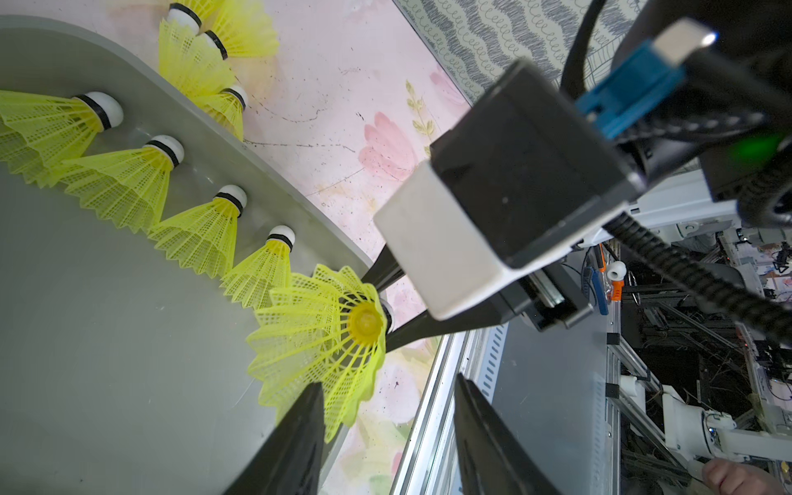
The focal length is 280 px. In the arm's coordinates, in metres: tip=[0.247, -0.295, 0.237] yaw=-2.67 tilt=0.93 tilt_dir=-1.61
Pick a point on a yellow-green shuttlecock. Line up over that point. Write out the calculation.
Yellow-green shuttlecock: pixel (194, 227)
Spot straight below the gripper: (350, 385)
Offset right in the picture ≈ -0.074 m
Offset up in the picture ≈ 0.093 m
Picture right, in the arm's axes = (cos(yaw), sin(yaw)) = (cos(-2.67), sin(-2.67)) = (-0.891, -0.454)
Picture up, in the arm's axes = (-sin(yaw), cos(yaw)) = (0.454, -0.891)
Move = offset right × picture right + offset up × picture up = -0.074 × (-0.891, -0.454) + 0.093 × (0.454, -0.891) = (0.108, -0.049) m
Target = tip + move = (0.247, -0.295) + (0.108, -0.049) = (0.355, -0.344) m
Distance to move = √(0.108² + (-0.049)²) = 0.119 m
Lined up before the move (within 0.02 m)? 0.119 ≥ 0.02, so no
